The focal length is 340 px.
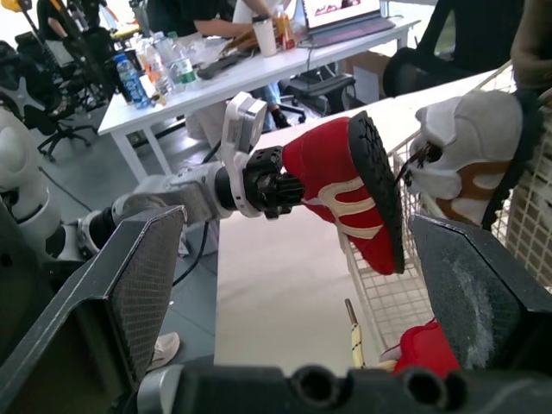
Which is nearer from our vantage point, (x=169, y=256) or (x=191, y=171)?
(x=169, y=256)

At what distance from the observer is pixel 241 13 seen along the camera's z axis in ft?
4.348

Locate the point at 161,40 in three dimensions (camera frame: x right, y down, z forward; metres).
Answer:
(-0.361, -0.521, 1.078)

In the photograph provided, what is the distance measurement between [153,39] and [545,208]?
46.96 inches

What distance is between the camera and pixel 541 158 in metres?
0.213

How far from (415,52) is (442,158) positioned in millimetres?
1153

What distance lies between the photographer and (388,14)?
140.4 centimetres

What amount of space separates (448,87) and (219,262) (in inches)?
23.26

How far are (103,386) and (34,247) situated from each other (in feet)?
0.935

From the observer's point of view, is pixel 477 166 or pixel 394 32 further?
pixel 394 32

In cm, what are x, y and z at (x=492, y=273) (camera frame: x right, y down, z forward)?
(4.4, 1.4, 6.6)

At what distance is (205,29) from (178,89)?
370mm

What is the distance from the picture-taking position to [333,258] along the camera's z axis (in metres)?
0.423

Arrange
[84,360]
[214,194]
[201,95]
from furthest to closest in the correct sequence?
[201,95]
[214,194]
[84,360]

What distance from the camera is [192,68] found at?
1262 mm

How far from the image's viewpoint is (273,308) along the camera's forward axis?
0.389 m

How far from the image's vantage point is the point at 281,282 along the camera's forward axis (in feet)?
1.367

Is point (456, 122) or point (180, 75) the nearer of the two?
point (456, 122)

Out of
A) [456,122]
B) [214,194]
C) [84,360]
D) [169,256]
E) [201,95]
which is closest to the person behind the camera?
[84,360]

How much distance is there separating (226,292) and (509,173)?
1.084 ft

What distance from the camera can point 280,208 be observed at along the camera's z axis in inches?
13.23

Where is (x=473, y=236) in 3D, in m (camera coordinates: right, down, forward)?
(0.045, 0.008, 0.075)

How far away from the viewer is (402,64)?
1.192m
